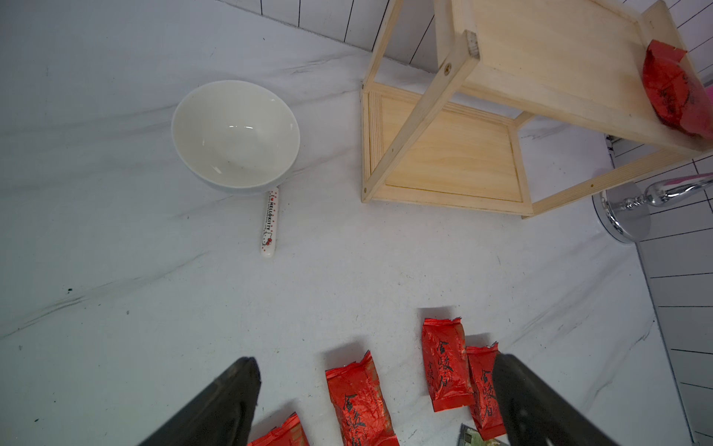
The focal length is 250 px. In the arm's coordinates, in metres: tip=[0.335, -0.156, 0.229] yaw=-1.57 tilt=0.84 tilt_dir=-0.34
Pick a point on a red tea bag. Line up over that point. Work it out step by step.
Red tea bag: at (352, 381)
Spot straight below the gripper: (303, 329)
Error right in the picture ≈ 0.052 m
Error up in the picture ≈ -0.049 m
Picture right, in the arm's axes = (cos(yaw), sin(yaw)) = (cos(-1.57), sin(-1.57)) = (0.001, -1.000)
Picture up, in the arm's axes = (-sin(yaw), cos(yaw)) = (1.000, 0.001)
Move = error right × picture right + error up × picture up = 0.052 × (0.001, -1.000) + (-0.049) × (1.000, 0.001) = (-0.049, -0.052) m
Goal = tip + move = (0.335, -0.156) + (-0.049, -0.052) = (0.286, -0.208) m
Length of the move = √((-0.049)² + (-0.052)²) = 0.071 m
Lined up before the move (within 0.02 m)? 0.071 ≥ 0.02, so no
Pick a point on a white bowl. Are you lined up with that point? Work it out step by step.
White bowl: at (234, 126)
Spot straight below the gripper: (303, 329)
Error right in the picture ≈ -0.100 m
Error up in the picture ≈ 0.215 m
Picture right, in the arm's axes = (cos(yaw), sin(yaw)) = (cos(-1.57), sin(-1.57)) = (0.001, -1.000)
Picture up, in the arm's axes = (-sin(yaw), cos(yaw)) = (1.000, 0.001)
Move = error right × picture right + error up × picture up = -0.100 × (0.001, -1.000) + 0.215 × (1.000, 0.001) = (0.215, 0.100) m
Goal = tip + move = (0.335, -0.156) + (0.215, 0.100) = (0.550, -0.056) m
Length of the move = √(0.215² + 0.100²) = 0.237 m
Lined up (within 0.02 m)? 0.237 ≥ 0.02, so no
